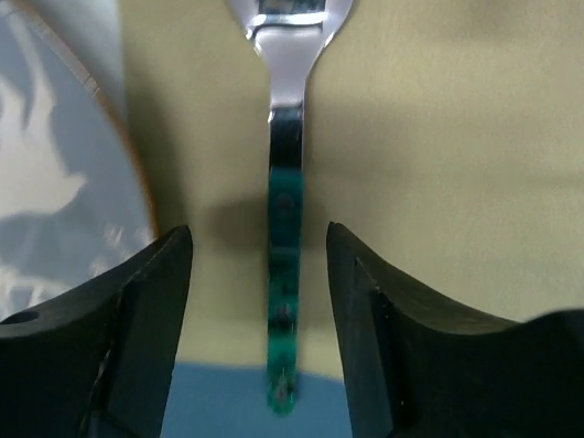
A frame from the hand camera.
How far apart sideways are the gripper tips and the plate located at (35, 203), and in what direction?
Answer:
Should be 86 millimetres to the left.
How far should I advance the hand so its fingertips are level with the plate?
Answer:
That'd be 18 millimetres.
